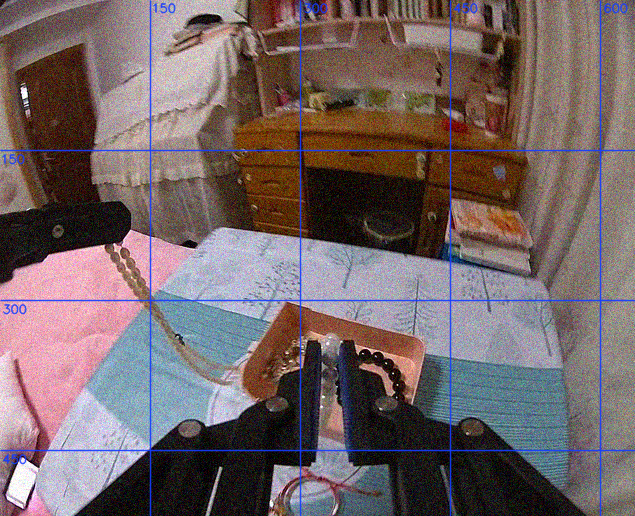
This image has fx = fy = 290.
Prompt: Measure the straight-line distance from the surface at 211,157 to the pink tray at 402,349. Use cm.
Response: 125.0 cm or so.

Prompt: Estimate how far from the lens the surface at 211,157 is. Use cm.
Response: Estimated at 123.0 cm.

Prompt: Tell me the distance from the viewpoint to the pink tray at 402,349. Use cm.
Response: 31.0 cm.

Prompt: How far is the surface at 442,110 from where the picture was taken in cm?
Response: Somewhere near 118.0 cm.

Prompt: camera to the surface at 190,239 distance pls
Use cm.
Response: Approximately 160.7 cm.

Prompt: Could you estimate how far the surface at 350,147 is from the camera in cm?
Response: About 99.6 cm from the camera.

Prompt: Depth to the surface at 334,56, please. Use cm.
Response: It's 123.3 cm away.

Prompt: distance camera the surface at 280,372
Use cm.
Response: Its depth is about 31.1 cm.

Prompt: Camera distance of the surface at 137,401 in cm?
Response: Roughly 29.1 cm.

